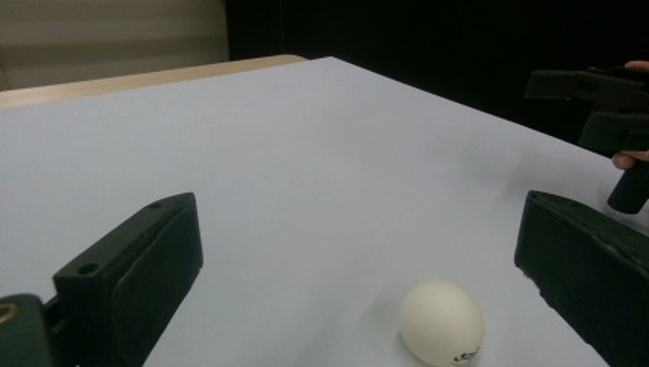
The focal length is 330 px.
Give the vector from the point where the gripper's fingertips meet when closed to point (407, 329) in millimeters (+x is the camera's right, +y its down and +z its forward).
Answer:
(31, 63, 46)

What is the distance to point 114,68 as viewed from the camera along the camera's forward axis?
135.8 centimetres

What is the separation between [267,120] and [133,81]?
0.221 metres

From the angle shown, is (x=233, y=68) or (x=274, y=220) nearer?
(x=274, y=220)

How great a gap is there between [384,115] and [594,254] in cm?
37.3

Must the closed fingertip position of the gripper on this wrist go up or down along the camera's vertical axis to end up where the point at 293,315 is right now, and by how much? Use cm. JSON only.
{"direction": "down", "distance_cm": 6.4}

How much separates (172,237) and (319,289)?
0.446ft

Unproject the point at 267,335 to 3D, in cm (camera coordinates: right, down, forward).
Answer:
(-2.9, 7.7, 16.9)

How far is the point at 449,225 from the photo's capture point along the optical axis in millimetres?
264

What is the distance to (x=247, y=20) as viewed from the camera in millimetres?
1311

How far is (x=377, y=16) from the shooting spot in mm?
1003

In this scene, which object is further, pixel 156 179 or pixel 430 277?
pixel 156 179

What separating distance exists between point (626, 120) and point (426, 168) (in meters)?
0.155

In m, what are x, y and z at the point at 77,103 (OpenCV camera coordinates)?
(-0.247, -0.081, 0.329)

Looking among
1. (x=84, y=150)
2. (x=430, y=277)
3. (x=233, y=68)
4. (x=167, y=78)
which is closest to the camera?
(x=430, y=277)

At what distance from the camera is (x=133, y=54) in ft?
4.564

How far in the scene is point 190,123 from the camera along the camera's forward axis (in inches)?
13.13

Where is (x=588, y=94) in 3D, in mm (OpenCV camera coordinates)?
(221, -76, 277)

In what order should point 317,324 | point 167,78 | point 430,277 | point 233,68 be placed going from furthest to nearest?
point 233,68, point 167,78, point 430,277, point 317,324

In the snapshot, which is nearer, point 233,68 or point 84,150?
point 84,150

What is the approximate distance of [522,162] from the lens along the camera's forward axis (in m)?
0.376

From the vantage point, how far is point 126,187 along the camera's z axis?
0.796 feet

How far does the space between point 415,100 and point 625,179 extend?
0.884 ft

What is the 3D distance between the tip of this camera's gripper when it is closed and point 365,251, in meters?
0.121

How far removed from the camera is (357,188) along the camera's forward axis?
0.285 metres

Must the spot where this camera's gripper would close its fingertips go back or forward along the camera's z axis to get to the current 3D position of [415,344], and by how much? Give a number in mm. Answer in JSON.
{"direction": "forward", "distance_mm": 43}

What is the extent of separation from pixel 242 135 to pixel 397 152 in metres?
0.160
